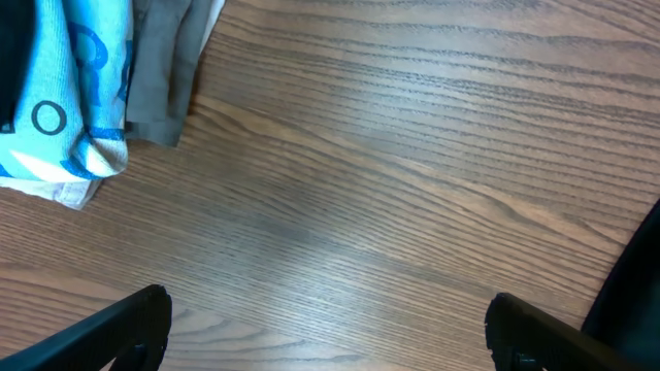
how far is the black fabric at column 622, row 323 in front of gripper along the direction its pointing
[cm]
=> 11.7 cm
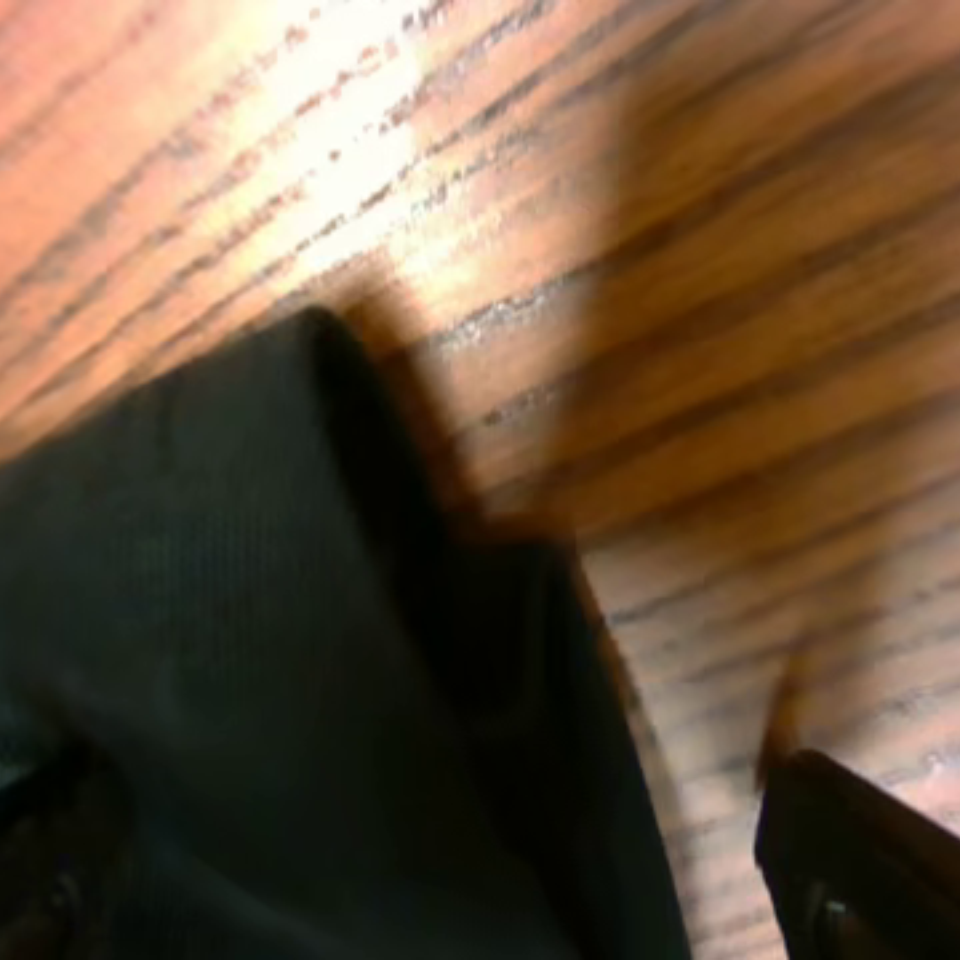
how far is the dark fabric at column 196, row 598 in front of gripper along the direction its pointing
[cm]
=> 0.9 cm
